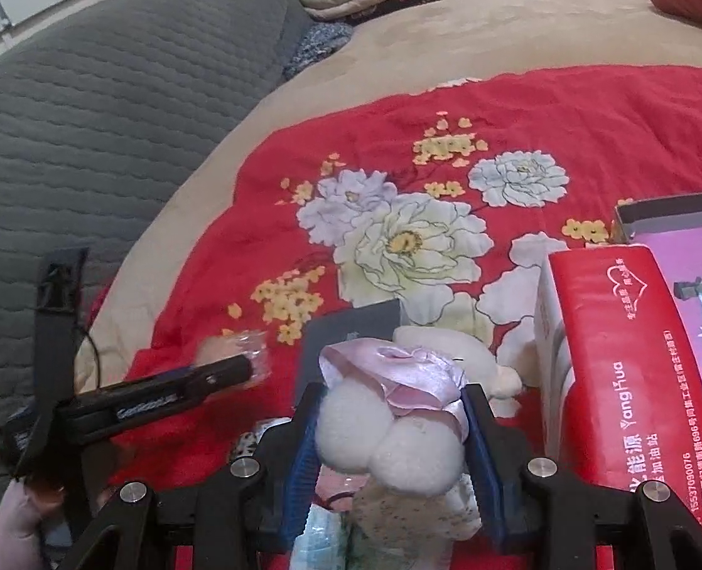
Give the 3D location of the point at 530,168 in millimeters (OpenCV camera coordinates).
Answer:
(193, -129, 379)

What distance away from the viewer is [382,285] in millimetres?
348

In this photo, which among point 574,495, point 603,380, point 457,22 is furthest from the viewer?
point 457,22

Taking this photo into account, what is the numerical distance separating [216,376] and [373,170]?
1.177ft

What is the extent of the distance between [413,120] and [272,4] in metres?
1.230

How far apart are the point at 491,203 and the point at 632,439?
0.961ft

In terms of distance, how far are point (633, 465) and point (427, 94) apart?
59.8 cm

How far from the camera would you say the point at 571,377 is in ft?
0.480

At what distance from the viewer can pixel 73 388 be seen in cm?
16.1

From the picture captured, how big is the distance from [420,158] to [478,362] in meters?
0.386

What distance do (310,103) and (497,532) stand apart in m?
0.900

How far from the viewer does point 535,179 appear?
36.1cm

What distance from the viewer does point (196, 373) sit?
22.5 cm

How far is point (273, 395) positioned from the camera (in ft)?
1.049

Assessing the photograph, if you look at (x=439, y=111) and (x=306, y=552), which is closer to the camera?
(x=306, y=552)

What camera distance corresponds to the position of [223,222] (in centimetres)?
54.2

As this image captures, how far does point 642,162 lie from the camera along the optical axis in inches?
12.33

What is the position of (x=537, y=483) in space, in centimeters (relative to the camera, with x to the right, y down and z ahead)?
(3.6, 4.0, 6.4)

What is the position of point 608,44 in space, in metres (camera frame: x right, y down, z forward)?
(0.501, -0.500, 0.541)

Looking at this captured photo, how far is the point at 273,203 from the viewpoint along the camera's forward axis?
0.549 meters

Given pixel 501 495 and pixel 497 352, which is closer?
pixel 501 495

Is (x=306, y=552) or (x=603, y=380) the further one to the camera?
(x=306, y=552)

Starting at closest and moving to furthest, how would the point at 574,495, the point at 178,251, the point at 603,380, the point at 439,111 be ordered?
the point at 574,495 → the point at 603,380 → the point at 439,111 → the point at 178,251
